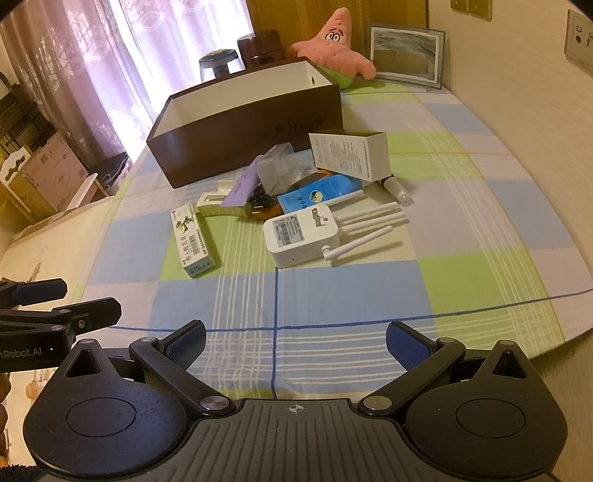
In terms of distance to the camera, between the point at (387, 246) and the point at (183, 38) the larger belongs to the point at (183, 38).
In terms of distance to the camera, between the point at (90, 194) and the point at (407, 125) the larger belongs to the point at (90, 194).
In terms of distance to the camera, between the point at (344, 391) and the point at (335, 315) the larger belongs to the point at (335, 315).
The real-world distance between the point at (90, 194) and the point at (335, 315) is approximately 178.3 centimetres.
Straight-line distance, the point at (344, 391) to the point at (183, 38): 179.1 centimetres.
